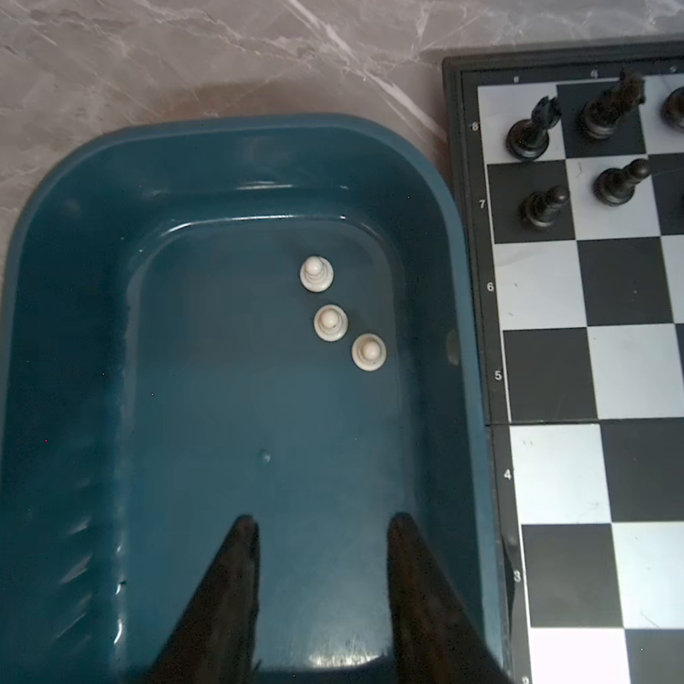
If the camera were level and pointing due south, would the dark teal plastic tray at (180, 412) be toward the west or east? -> east
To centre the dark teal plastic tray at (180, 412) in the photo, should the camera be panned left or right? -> left
